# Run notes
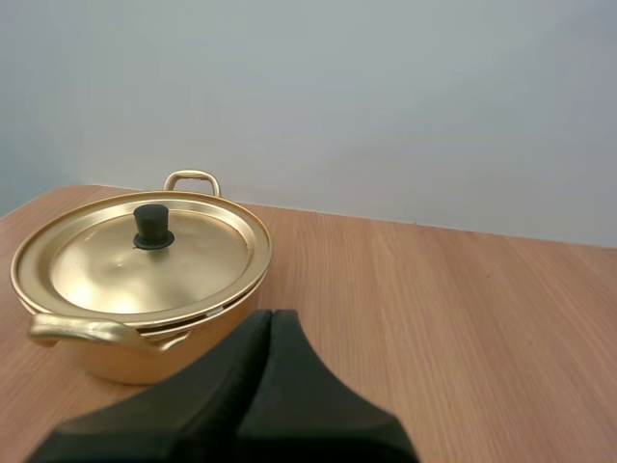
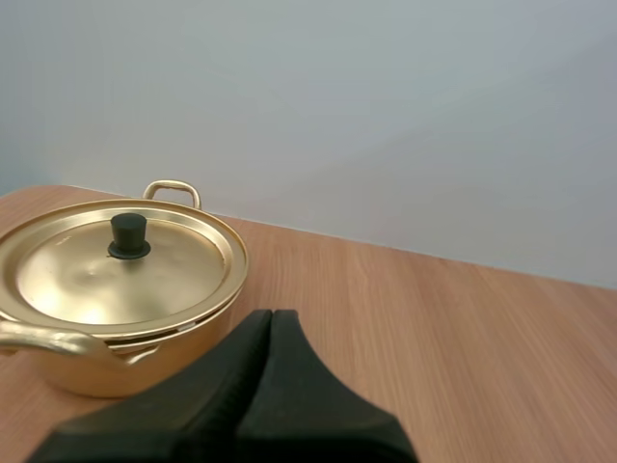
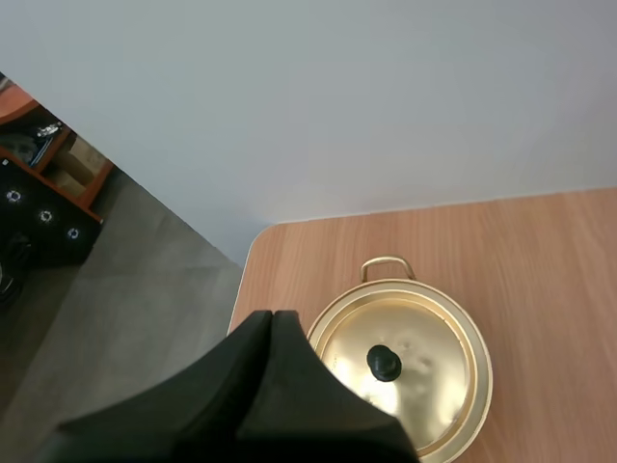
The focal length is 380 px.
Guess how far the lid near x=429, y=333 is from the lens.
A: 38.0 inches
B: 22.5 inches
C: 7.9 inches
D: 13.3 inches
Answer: D
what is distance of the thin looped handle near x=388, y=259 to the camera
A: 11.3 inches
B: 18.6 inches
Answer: B
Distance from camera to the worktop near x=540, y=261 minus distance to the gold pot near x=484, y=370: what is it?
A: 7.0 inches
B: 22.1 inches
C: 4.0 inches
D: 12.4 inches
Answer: C
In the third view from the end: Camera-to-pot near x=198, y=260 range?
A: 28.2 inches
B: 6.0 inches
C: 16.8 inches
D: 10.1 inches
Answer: D
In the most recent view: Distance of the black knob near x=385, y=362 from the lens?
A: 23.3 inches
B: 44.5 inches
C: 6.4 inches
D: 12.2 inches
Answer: D
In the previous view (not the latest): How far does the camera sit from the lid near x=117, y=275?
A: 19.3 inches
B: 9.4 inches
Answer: B
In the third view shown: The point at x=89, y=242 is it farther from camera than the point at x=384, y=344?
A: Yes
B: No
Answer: A
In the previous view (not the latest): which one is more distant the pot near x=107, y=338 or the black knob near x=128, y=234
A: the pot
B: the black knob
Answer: B
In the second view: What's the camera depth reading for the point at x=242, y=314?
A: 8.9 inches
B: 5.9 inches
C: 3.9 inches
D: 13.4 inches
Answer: D
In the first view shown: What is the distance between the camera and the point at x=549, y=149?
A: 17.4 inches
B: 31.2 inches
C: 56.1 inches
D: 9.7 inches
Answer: A
